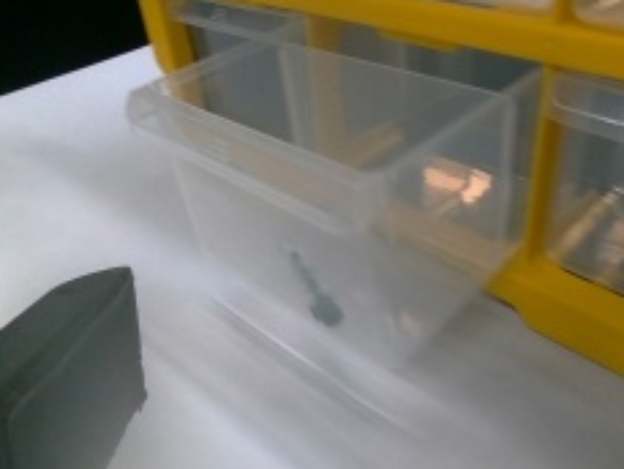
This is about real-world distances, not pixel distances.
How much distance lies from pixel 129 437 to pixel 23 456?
0.173 metres

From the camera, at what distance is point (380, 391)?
226 millimetres

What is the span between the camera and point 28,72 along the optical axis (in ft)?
2.489

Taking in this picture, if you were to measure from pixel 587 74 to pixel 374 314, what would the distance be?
4.00 inches

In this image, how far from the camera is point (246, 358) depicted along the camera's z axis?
24.9cm

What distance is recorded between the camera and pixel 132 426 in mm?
228

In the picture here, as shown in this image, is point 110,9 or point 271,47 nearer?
point 271,47

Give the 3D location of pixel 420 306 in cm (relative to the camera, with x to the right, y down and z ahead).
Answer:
(3.7, 2.5, 19.9)

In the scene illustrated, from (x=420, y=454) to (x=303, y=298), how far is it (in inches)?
2.73

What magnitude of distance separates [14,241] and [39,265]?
0.034m

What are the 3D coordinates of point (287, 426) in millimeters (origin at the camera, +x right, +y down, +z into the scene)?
(-9, 72, 219)

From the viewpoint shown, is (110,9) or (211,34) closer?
(211,34)

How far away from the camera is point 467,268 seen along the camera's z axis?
0.699ft

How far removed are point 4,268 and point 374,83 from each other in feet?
0.734

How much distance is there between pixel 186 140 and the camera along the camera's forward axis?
0.651ft

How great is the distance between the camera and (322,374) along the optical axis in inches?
9.30

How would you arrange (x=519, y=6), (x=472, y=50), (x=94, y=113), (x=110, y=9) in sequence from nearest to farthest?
(x=519, y=6)
(x=472, y=50)
(x=94, y=113)
(x=110, y=9)

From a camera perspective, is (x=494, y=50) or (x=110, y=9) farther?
(x=110, y=9)

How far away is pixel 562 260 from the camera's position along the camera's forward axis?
0.232 metres

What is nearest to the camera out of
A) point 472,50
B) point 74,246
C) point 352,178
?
point 352,178

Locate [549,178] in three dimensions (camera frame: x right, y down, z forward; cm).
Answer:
(8.8, -2.1, 21.6)

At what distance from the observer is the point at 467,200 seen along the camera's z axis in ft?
0.636
